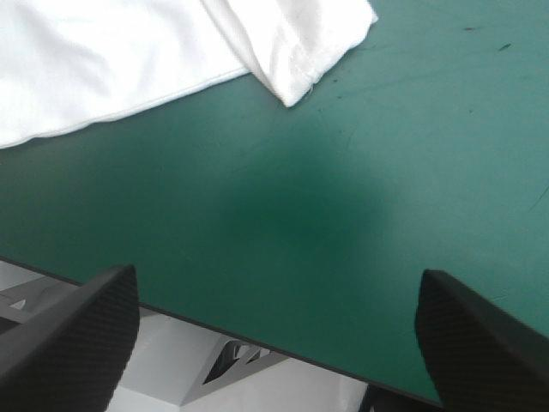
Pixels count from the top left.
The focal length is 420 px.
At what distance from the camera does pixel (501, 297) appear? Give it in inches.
Its depth is about 8.7 inches.
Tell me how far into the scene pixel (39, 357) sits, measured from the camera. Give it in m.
Looks like 0.075 metres.
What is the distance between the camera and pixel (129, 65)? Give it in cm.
Roughly 21.3 centimetres from the viewpoint.
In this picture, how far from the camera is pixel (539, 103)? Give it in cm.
Somewhere near 20.6 centimetres.
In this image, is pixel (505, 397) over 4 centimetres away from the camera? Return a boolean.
true
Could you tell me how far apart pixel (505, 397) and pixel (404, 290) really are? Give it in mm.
roughly 145 millimetres
